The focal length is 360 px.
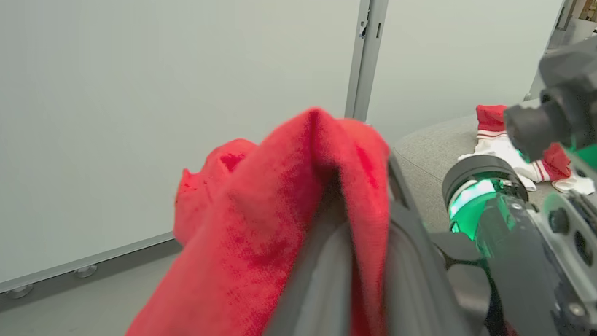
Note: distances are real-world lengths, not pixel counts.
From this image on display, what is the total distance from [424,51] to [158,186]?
2.357 ft

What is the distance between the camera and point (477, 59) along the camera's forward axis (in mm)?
1056

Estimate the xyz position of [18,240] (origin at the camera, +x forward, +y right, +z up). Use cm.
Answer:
(61.7, -42.7, -11.0)

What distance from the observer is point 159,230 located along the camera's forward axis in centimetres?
74.7

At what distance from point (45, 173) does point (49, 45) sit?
19.4 cm

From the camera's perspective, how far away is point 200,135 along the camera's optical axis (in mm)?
689

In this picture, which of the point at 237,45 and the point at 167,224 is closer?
the point at 237,45

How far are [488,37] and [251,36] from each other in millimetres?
803

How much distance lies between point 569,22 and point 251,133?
16.259 feet

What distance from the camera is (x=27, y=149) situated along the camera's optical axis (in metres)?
0.56

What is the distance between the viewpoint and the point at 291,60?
2.335ft

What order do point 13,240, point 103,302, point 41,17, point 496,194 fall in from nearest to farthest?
point 496,194
point 41,17
point 13,240
point 103,302

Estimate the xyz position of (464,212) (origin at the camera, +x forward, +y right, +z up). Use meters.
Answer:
(0.165, 0.080, -0.022)

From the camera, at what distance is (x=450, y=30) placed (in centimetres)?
92.3

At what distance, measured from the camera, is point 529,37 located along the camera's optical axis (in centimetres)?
115.9

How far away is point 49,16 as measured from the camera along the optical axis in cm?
48.8

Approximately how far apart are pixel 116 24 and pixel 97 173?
243mm

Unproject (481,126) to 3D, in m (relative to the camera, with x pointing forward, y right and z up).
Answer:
(0.568, 0.313, 0.070)

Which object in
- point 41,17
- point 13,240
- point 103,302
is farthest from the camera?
point 103,302

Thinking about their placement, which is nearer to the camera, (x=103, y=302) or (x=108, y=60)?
(x=108, y=60)

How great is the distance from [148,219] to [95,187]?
0.387 feet

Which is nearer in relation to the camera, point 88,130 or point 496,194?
point 496,194

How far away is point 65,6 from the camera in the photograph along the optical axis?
49.0 centimetres
